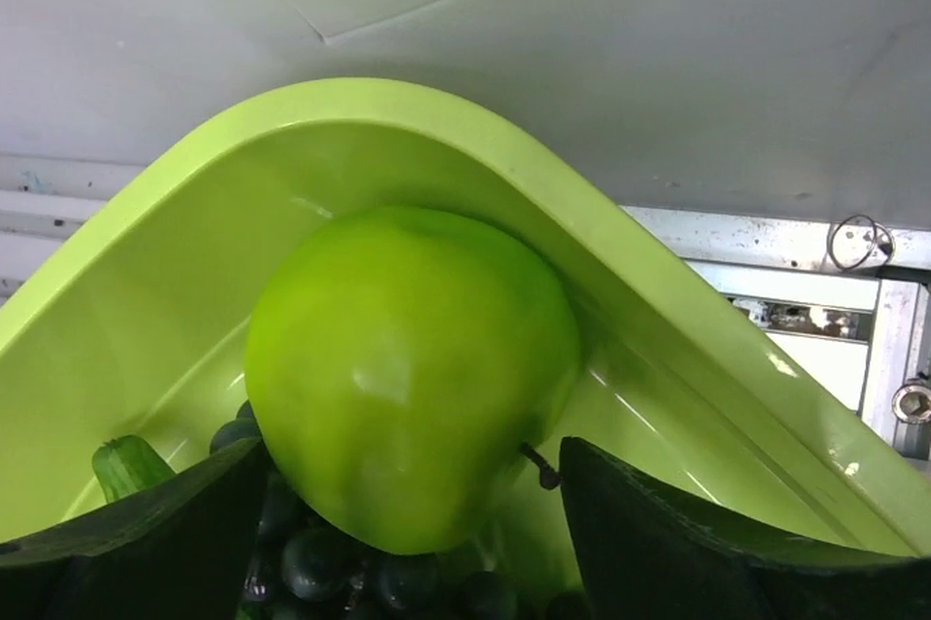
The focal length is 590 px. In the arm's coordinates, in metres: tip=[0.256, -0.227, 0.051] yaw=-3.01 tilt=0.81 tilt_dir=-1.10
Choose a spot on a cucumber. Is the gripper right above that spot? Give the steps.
Cucumber: at (130, 468)
Going straight down, the gripper lands at: (409, 448)
Error right in the image ≈ -0.094 m
Error up in the image ≈ -0.014 m
Image right, in the arm's axes = (cos(yaw), sin(yaw)) = (cos(-3.01), sin(-3.01)) = (-0.991, -0.131)
Image up, in the arm's axes = (-sin(yaw), cos(yaw)) = (0.131, -0.991)
Move = error right × image right + error up × image up = -0.094 × (-0.991, -0.131) + (-0.014) × (0.131, -0.991) = (0.091, 0.026) m
Target = tip + move = (0.256, -0.227) + (0.091, 0.026) = (0.347, -0.201) m
Distance to move = √(0.091² + 0.026²) = 0.095 m
Lined up (within 0.02 m)? 0.095 ≥ 0.02, so no
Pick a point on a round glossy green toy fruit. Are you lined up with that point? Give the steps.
Round glossy green toy fruit: at (414, 350)
Going straight down, the gripper lands at: (409, 448)
Error right in the image ≈ 0.014 m
Error up in the image ≈ 0.026 m
Image right, in the arm's axes = (cos(yaw), sin(yaw)) = (cos(-3.01), sin(-3.01)) = (-0.991, -0.131)
Image up, in the arm's axes = (-sin(yaw), cos(yaw)) = (0.131, -0.991)
Move = error right × image right + error up × image up = 0.014 × (-0.991, -0.131) + 0.026 × (0.131, -0.991) = (-0.010, -0.028) m
Target = tip + move = (0.256, -0.227) + (-0.010, -0.028) = (0.246, -0.255) m
Distance to move = √((-0.010)² + (-0.028)²) = 0.030 m
Lined up (within 0.02 m)? 0.030 ≥ 0.02, so no
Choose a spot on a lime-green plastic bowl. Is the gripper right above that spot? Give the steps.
Lime-green plastic bowl: at (102, 360)
Going straight down, the gripper lands at: (409, 448)
Error right in the image ≈ -0.082 m
Error up in the image ≈ 0.022 m
Image right, in the arm's axes = (cos(yaw), sin(yaw)) = (cos(-3.01), sin(-3.01)) = (-0.991, -0.131)
Image up, in the arm's axes = (-sin(yaw), cos(yaw)) = (0.131, -0.991)
Move = error right × image right + error up × image up = -0.082 × (-0.991, -0.131) + 0.022 × (0.131, -0.991) = (0.084, -0.011) m
Target = tip + move = (0.256, -0.227) + (0.084, -0.011) = (0.340, -0.238) m
Distance to move = √(0.084² + (-0.011)²) = 0.085 m
Lined up (within 0.02 m)? 0.085 ≥ 0.02, so no
